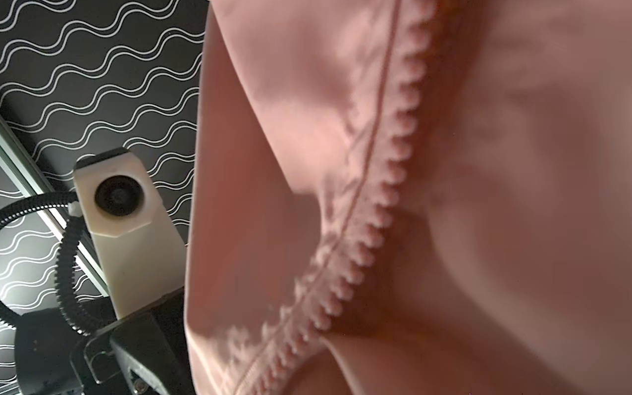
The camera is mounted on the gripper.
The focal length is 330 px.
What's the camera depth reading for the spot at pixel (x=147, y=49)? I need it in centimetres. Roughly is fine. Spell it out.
forty-eight centimetres
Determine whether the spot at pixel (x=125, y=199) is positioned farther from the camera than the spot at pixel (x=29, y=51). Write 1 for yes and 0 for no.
0
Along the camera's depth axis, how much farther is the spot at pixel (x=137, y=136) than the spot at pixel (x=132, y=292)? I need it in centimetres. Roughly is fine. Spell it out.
thirty-six centimetres
